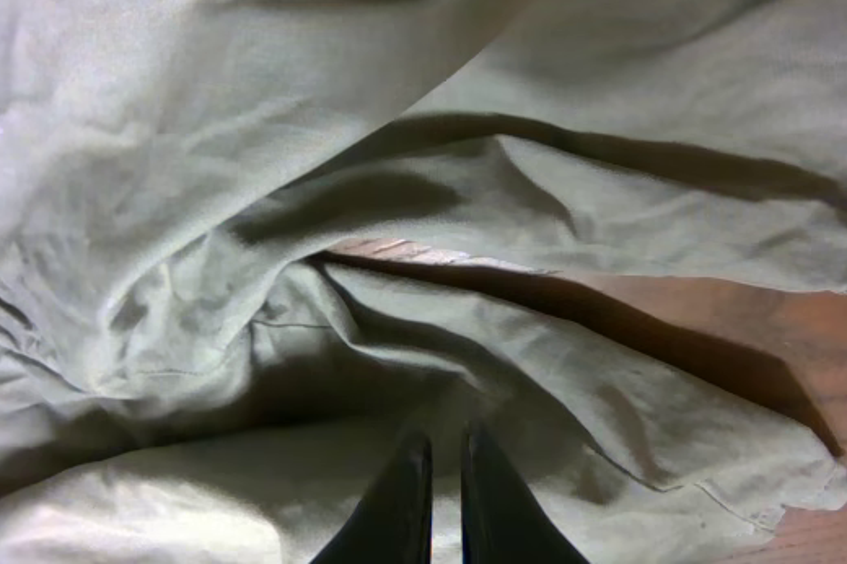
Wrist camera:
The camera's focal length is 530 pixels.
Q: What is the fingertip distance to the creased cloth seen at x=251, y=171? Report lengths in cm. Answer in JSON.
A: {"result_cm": 12.4}
